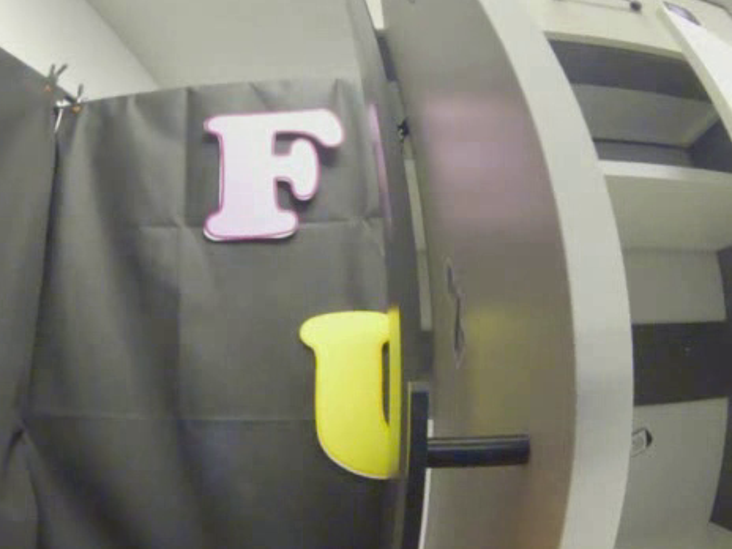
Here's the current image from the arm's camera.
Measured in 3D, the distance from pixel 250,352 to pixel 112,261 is 0.37 m.
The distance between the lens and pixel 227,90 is 1.15 m.
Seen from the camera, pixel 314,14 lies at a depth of 2.31 m.
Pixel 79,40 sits 1.70 m from the camera.
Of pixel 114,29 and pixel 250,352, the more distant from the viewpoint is pixel 114,29.
